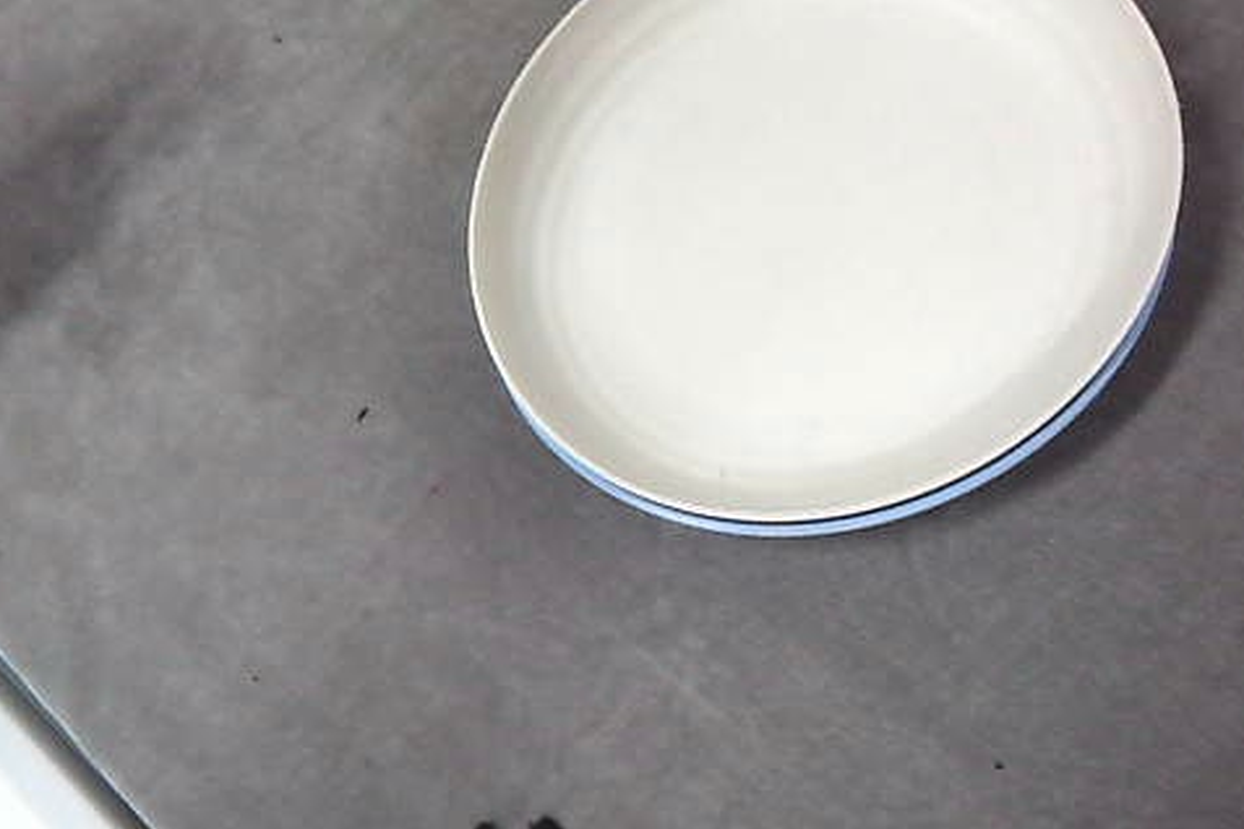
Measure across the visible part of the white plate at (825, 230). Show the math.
Actual span: about 19.9 cm
Opposite edges: (468, 246), (1172, 246)
Apparent span = 1172 - 468 = 704 px
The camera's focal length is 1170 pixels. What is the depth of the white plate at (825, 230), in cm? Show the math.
Distance from the camera = focal length * actual span / apparent span = 1170 * 19.9 / 704 = 33.1 cm
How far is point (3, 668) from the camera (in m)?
0.433
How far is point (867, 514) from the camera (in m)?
0.321
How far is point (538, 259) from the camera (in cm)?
39.0
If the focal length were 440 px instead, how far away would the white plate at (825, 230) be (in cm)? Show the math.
Distance from the camera = focal length * actual span / apparent span = 440 * 19.9 / 704 = 12.4 cm
